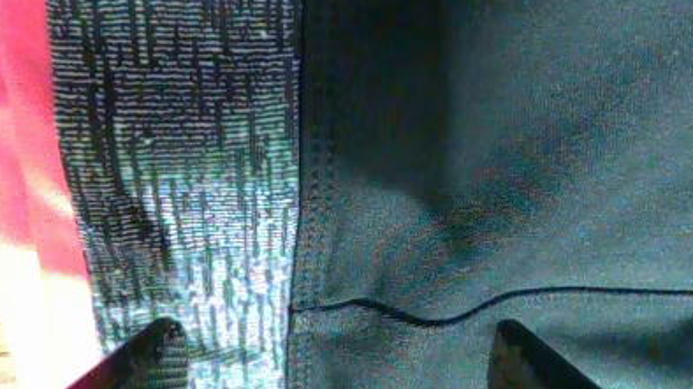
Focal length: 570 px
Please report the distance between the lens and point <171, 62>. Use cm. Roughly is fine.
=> 9cm
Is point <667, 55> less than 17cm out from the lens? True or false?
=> true
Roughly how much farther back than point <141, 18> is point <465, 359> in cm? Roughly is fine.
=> 6cm
